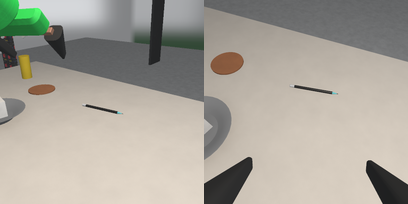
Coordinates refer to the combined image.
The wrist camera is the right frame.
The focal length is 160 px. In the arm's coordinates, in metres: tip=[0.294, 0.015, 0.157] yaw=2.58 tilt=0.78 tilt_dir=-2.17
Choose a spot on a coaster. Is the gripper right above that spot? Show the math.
Coaster: pixel (226, 63)
Spot straight below the gripper: (304, 187)
Gap right in the image ≈ -0.230 m
Gap up in the image ≈ 0.302 m
Image right, in the arm's axes = (cos(yaw), sin(yaw)) = (cos(2.58), sin(2.58)) = (-0.846, 0.533)
Image up, in the arm's axes = (-sin(yaw), cos(yaw)) = (-0.533, -0.846)
Move = gap right × image right + gap up × image up = -0.230 × (-0.846, 0.533) + 0.302 × (-0.533, -0.846) = (0.034, -0.378) m
Goal = tip + move = (0.294, 0.015) + (0.034, -0.378) = (0.328, -0.363) m
Length of the move = √(0.034² + (-0.378)²) = 0.380 m
Lined up (within 0.02 m)? 0.380 ≥ 0.02, so no
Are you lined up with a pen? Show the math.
Pen: pixel (312, 89)
Spot straight below the gripper: (304, 187)
Gap right in the image ≈ 0.013 m
Gap up in the image ≈ 0.221 m
Image right, in the arm's axes = (cos(yaw), sin(yaw)) = (cos(2.58), sin(2.58)) = (-0.846, 0.533)
Image up, in the arm's axes = (-sin(yaw), cos(yaw)) = (-0.533, -0.846)
Move = gap right × image right + gap up × image up = 0.013 × (-0.846, 0.533) + 0.221 × (-0.533, -0.846) = (-0.129, -0.180) m
Goal = tip + move = (0.294, 0.015) + (-0.129, -0.180) = (0.165, -0.165) m
Length of the move = √((-0.129)² + (-0.180)²) = 0.221 m
Lined up (within 0.02 m)? 0.221 ≥ 0.02, so no
